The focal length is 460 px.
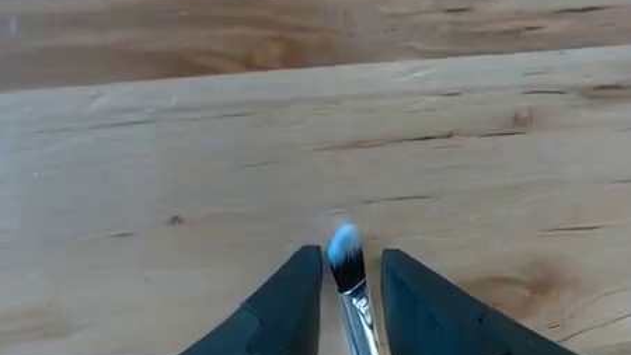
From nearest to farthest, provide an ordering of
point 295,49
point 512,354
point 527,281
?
1. point 512,354
2. point 295,49
3. point 527,281

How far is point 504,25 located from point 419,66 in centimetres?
1.7

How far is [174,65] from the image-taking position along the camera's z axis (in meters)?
0.081

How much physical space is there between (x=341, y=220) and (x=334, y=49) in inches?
1.40

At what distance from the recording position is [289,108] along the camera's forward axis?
87mm

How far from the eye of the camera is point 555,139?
98 millimetres

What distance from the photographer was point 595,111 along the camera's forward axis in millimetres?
96

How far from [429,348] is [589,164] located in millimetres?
60

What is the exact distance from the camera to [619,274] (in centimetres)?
11.6

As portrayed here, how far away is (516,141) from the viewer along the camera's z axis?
96mm

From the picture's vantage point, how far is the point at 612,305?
0.395ft

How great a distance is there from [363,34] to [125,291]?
0.072 m

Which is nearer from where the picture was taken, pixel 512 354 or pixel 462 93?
pixel 512 354

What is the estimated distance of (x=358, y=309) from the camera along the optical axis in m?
0.104

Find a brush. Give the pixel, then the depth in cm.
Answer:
(354, 316), 10.4 cm

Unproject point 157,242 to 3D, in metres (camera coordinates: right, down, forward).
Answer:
(-0.033, 0.013, 0.094)

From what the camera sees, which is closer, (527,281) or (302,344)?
(302,344)

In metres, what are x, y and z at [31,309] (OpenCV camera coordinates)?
(-0.061, 0.028, 0.096)
